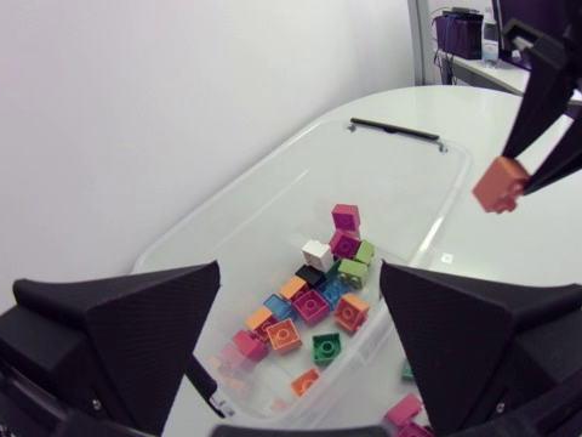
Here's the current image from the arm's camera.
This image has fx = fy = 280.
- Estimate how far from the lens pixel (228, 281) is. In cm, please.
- approximately 29.1cm
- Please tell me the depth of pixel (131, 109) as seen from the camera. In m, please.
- approximately 0.395m
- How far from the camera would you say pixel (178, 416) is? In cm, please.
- approximately 25.9cm
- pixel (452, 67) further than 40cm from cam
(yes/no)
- yes
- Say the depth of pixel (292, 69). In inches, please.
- approximately 25.2in
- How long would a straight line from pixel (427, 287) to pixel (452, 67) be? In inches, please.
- approximately 57.5in
